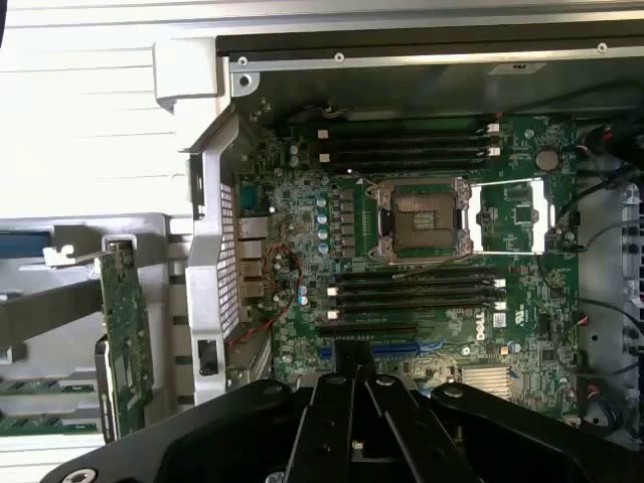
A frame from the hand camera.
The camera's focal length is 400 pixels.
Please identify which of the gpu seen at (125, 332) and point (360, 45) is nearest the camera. It looks like point (360, 45) is nearer.
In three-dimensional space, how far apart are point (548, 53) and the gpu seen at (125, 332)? Straight line: 0.352m.
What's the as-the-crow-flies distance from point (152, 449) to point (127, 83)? It comes to 0.381m.
